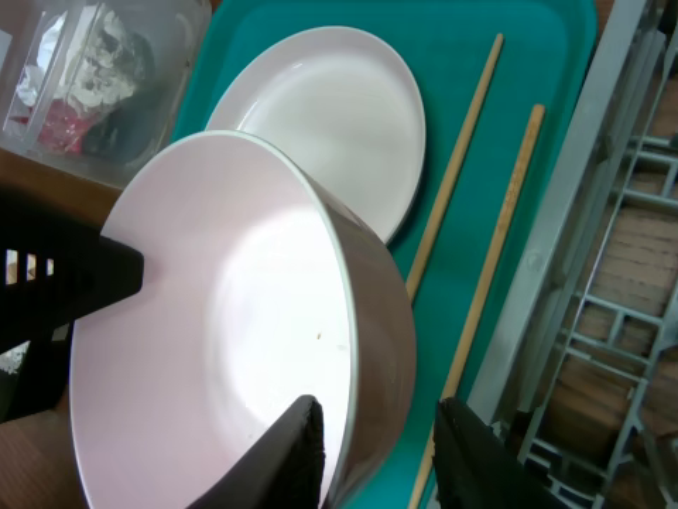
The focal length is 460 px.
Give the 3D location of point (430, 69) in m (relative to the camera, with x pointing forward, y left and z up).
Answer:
(0.283, -0.057, 0.116)

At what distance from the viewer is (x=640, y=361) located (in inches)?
7.36

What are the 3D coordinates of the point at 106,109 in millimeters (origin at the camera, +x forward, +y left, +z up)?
(388, 189, 118)

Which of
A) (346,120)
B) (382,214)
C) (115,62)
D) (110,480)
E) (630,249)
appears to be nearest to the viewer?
(110,480)

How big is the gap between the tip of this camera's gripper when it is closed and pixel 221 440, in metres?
0.09

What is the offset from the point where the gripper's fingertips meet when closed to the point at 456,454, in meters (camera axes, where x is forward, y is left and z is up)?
(-0.021, -0.012, 0.002)

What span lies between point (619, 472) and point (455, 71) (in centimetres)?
22.8

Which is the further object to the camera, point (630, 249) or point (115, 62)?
point (115, 62)

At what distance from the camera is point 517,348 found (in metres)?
0.14

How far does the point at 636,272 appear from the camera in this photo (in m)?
0.20

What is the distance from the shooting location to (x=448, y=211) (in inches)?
10.21

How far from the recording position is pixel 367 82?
0.980 feet

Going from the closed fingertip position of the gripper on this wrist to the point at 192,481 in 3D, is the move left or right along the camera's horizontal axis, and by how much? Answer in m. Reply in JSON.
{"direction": "left", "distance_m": 0.056}

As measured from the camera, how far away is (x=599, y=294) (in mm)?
213

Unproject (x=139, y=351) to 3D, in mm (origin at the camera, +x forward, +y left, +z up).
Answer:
(172, 72, -35)

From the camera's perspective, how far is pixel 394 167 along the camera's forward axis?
0.28 meters

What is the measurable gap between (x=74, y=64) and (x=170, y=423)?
11.59 inches

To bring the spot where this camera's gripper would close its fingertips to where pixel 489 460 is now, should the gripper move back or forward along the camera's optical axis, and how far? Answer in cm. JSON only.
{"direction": "back", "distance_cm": 3.1}

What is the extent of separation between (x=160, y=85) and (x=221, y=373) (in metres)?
0.31

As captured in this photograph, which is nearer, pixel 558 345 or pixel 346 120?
pixel 558 345

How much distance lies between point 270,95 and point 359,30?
0.282 feet

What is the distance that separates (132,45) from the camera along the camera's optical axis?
37.0 centimetres

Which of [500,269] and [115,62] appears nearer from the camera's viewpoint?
[500,269]

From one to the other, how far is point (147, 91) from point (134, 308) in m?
0.29

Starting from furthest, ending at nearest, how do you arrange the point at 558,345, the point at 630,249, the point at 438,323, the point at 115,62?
the point at 115,62 → the point at 438,323 → the point at 630,249 → the point at 558,345

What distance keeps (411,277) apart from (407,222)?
35mm

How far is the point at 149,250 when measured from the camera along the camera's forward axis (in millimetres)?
170
